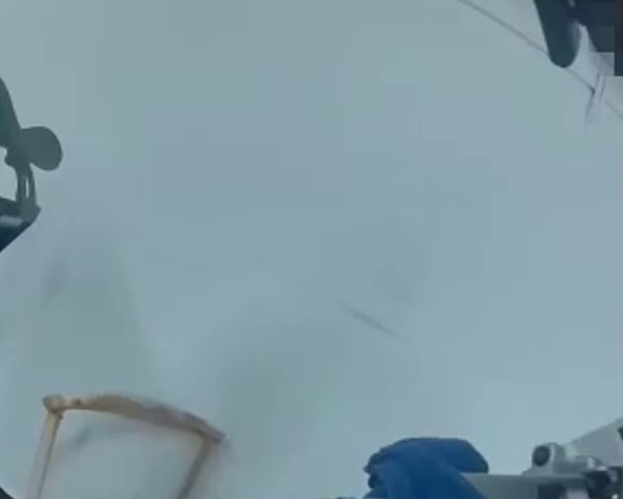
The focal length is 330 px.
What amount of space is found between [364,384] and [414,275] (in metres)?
0.293

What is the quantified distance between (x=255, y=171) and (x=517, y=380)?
86.5cm

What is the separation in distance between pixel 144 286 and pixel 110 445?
432mm

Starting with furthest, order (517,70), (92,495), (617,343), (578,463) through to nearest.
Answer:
(517,70)
(617,343)
(92,495)
(578,463)

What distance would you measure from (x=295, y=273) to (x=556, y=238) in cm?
73.5

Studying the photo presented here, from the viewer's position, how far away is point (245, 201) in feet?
2.715

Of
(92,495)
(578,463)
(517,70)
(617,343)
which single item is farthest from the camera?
(517,70)

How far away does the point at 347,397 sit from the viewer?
2.342ft

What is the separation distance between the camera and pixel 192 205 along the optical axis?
0.826 meters

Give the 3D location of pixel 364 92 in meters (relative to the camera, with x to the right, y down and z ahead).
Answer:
(0.140, -0.435, 0.906)

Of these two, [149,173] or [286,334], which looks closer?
[286,334]

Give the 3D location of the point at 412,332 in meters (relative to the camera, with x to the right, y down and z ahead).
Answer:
(0.245, 0.192, 0.753)

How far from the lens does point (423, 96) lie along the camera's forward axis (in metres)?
0.908

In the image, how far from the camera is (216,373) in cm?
72.7

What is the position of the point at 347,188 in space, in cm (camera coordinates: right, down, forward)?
(8.8, -15.3, 83.6)

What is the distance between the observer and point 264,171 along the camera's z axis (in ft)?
2.778

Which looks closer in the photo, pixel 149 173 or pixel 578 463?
pixel 578 463

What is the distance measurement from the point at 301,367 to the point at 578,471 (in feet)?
2.090

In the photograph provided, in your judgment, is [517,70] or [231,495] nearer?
[231,495]

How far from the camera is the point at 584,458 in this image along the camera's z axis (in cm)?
15.5

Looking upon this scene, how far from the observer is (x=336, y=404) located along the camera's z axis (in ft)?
2.328

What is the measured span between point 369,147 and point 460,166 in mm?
248

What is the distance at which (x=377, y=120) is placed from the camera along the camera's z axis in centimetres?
88.5
